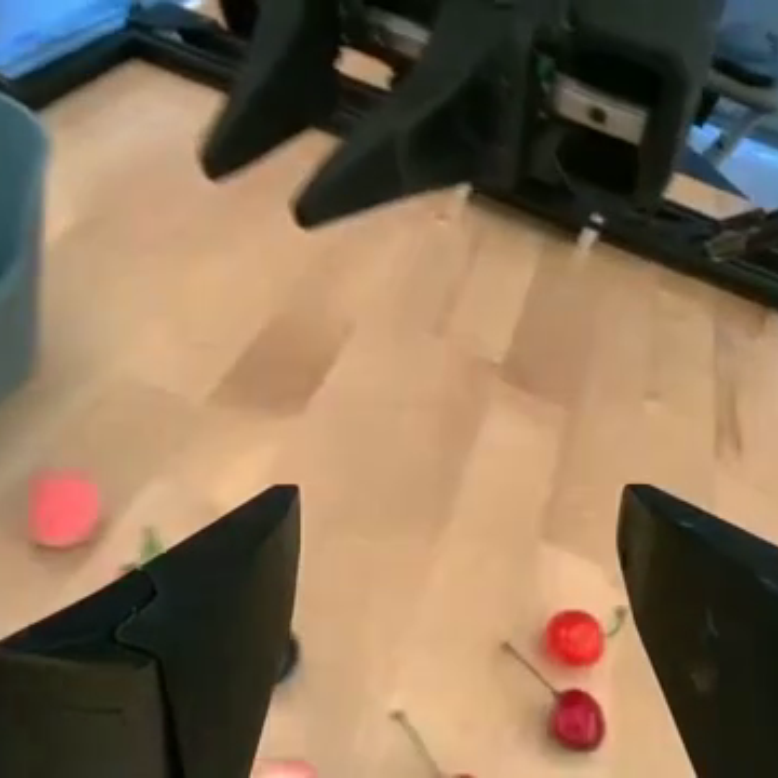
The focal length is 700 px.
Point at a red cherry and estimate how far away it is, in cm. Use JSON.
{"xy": [573, 636], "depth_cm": 30.7}
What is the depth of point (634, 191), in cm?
22.3
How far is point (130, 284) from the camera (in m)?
0.42
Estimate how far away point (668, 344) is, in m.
0.50
